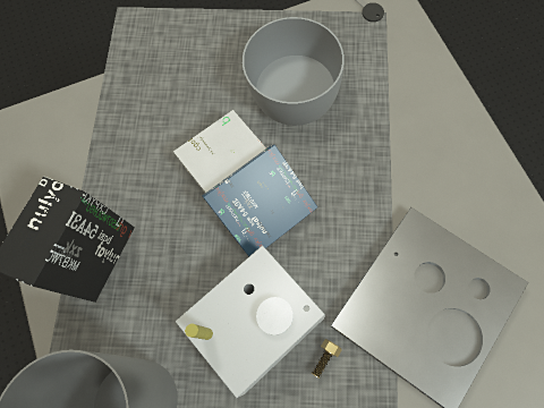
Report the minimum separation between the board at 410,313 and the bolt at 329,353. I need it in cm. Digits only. 1.0
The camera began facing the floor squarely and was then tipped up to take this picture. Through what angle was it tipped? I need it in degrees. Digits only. 19
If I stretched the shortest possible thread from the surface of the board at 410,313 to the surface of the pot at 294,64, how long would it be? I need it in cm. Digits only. 13.2
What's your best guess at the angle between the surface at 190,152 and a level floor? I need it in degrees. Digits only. 0
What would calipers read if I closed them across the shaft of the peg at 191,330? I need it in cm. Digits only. 1.0
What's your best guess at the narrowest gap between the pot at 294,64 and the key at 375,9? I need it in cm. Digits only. 7.8
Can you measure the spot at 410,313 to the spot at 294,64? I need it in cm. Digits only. 29.4
